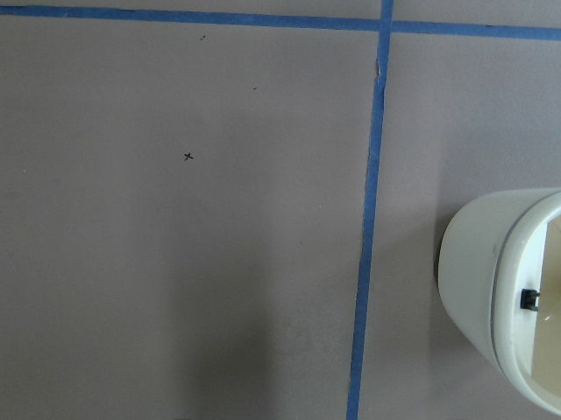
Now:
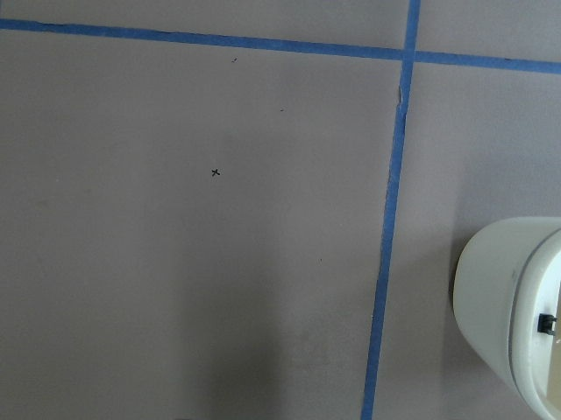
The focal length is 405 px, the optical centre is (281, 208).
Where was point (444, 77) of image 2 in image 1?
[423, 47]
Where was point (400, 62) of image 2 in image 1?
[376, 33]
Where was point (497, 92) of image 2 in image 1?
[479, 61]
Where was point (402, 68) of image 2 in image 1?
[379, 39]
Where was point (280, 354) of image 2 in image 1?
[263, 341]
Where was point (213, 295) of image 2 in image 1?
[192, 283]
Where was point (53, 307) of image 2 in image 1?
[27, 302]
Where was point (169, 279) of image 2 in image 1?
[146, 269]
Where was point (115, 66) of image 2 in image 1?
[78, 48]
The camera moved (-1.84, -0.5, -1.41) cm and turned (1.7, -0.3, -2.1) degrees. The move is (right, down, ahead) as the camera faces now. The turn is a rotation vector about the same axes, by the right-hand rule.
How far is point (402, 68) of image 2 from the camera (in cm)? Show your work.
Match in image 1: (379, 39)
Lens distortion: small
Without the rotation = (379, 39) rotated by (-1.7, 0.3, 2.1) degrees = (386, 56)
Parallax in x = 386 - 402 = -16 px
Pixels from centre = 386 - 281 = 105 px
Depth = (focal length · move right - pixels from centre · move ahead) / parallax = (405 · (-1.84) - 105 · (-1.41)) / (-16) = (-745.2 - (-148.05)) / (-16) = -597.15 / (-16) = 37.3 cm
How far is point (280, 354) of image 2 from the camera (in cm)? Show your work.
Match in image 1: (263, 341)
Lens distortion: small
Without the rotation = (263, 341) rotated by (-1.7, 0.3, 2.1) degrees = (260, 354)
Parallax in x = 260 - 280 = -20 px
Pixels from centre = 260 - 281 = -21 px
Depth = (focal length · move right - pixels from centre · move ahead) / parallax = (405 · (-1.84) - (-21) · (-1.41)) / (-20) = (-745.2 - 29.61) / (-20) = -774.81 / (-20) = 38.7 cm
